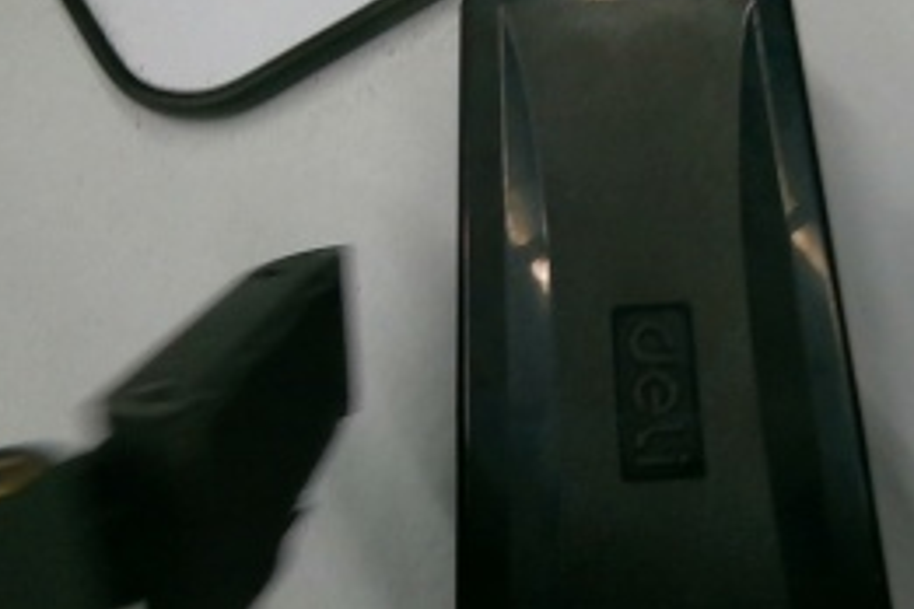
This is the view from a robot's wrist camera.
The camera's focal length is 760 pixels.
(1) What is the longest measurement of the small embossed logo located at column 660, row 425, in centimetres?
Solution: My estimate is 2.0 cm.
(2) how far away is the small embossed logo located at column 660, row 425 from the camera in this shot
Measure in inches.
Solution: Depth: 3.5 in.
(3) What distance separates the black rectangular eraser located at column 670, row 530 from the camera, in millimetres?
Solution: Roughly 86 mm.
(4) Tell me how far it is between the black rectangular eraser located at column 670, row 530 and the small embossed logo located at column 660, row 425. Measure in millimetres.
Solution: It's about 12 mm.
